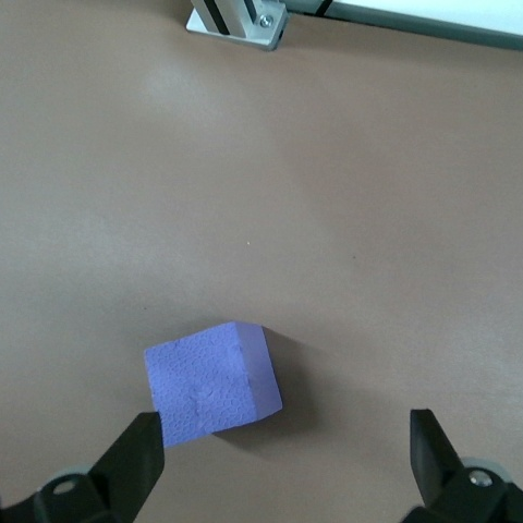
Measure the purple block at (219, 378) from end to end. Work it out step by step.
True size ≈ 7.6 cm
Opposite edges: (152, 398), (270, 363)
Apparent size = √((270 − 152)² + (398 − 363)²) = 123 px
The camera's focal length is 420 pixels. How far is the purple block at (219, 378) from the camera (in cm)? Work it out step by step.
Distance = focal length × true size / apparent size = 420 × 7.6 / 123 = 26.0 cm
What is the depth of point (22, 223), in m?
0.349
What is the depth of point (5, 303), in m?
0.335
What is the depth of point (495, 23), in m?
0.326
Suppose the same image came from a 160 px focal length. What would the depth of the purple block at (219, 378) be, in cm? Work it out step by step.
Distance = focal length × true size / apparent size = 160 × 7.6 / 123 = 9.9 cm
